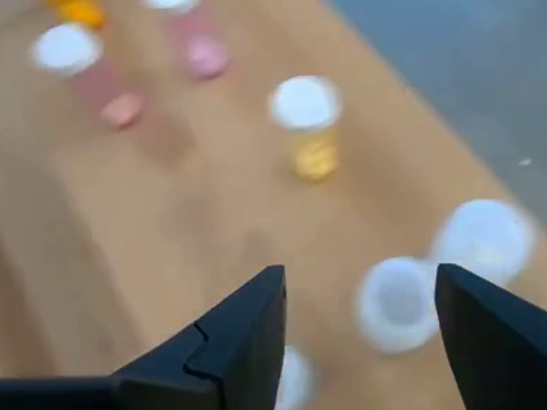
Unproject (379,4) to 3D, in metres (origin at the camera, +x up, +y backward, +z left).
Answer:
(0.695, -1.538, -0.371)

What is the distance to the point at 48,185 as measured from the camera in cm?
45.7

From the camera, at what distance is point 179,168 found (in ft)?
0.876

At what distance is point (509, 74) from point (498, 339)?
60.53 inches

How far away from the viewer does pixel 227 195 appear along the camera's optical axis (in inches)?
10.06

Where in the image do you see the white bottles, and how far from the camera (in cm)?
[398, 300], 16.2 cm

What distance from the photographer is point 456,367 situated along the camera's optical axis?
90 mm

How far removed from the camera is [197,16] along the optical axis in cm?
24.2

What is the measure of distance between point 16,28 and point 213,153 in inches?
16.04

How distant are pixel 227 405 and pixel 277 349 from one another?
30 millimetres

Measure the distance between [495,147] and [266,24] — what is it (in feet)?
3.925

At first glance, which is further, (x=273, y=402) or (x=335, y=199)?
(x=335, y=199)

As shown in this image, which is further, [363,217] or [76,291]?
[76,291]

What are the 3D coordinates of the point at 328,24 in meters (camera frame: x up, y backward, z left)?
(0.115, -0.286, -0.035)

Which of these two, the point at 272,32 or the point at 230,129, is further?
the point at 272,32

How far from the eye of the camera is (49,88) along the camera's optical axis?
304 mm

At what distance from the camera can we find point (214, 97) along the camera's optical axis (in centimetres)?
28.1

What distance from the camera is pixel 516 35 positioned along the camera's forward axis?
1408 millimetres
